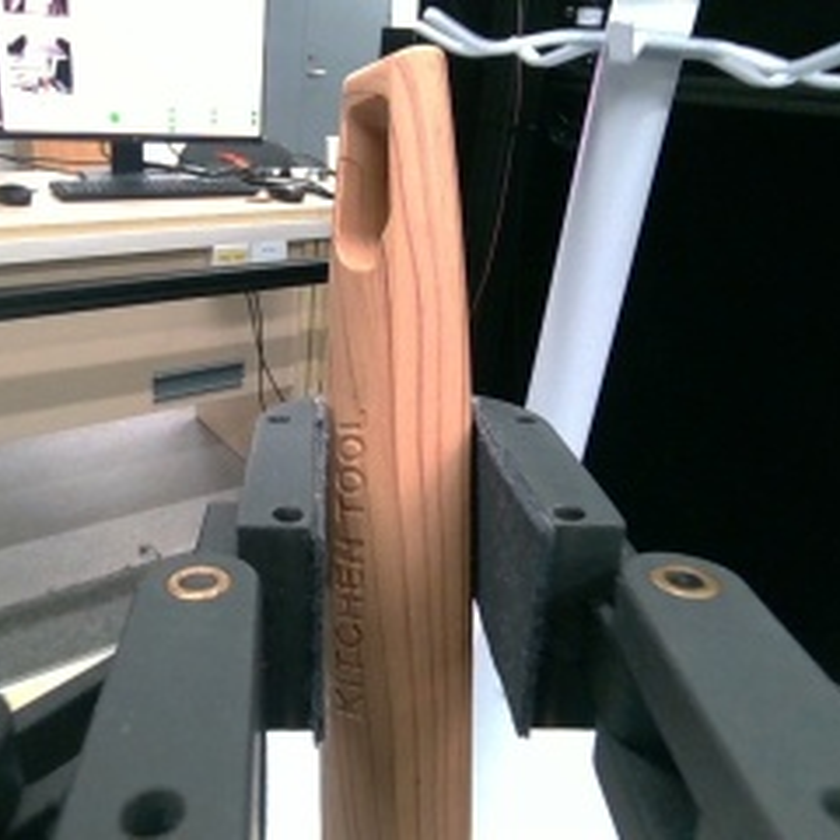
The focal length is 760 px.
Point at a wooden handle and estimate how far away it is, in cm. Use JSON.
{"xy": [393, 750], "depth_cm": 9.7}
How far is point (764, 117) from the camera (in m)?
1.05
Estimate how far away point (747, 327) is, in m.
1.14
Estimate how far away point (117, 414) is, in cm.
152.7
